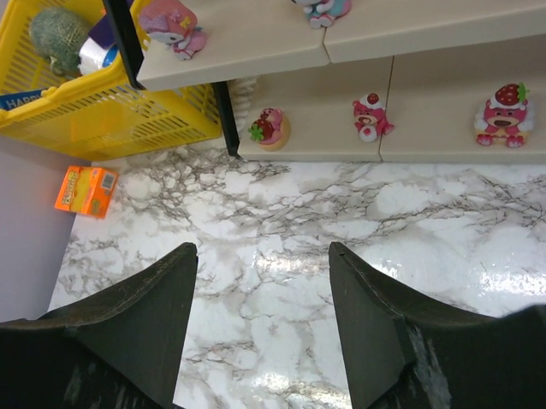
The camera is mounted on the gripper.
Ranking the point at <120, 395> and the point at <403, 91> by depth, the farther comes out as the point at <403, 91>.
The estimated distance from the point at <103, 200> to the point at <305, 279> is fifty centimetres.
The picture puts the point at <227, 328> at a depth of fifty centimetres.
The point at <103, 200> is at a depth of seventy-two centimetres.
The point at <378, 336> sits eight centimetres from the camera.
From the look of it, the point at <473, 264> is thirty-seven centimetres from the camera.
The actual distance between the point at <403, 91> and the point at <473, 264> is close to twenty-four centimetres.
